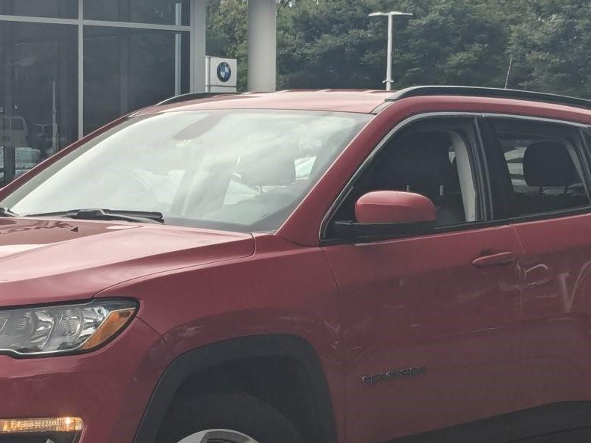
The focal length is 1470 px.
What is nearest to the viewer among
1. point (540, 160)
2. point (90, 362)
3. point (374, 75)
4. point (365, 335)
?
point (90, 362)

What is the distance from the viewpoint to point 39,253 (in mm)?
4497

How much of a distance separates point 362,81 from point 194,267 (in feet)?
213

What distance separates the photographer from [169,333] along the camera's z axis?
4.29 metres

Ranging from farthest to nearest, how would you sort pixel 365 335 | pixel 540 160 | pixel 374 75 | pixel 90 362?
1. pixel 374 75
2. pixel 540 160
3. pixel 365 335
4. pixel 90 362

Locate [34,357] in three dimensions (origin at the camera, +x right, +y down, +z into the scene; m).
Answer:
(-0.73, 0.38, 4.09)

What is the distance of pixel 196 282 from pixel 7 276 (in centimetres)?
57

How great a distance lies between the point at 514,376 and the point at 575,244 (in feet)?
2.19

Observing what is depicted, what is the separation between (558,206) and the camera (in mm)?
5998

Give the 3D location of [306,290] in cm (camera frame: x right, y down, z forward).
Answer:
(4, 22, 475)

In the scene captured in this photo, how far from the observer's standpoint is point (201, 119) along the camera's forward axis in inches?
226

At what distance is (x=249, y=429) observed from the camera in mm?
4503

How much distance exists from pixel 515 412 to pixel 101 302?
6.66 feet

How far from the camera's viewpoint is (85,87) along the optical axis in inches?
882

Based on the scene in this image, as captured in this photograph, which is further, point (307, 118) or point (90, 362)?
point (307, 118)

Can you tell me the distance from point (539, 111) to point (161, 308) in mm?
2423

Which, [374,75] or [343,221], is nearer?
[343,221]

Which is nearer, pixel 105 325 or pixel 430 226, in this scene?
pixel 105 325

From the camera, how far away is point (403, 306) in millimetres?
5072

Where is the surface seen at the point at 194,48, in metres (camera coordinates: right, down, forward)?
(-1.60, -2.73, 23.44)

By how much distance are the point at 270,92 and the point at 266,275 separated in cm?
144

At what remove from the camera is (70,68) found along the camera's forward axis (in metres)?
22.2

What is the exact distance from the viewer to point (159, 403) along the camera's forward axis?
4252mm
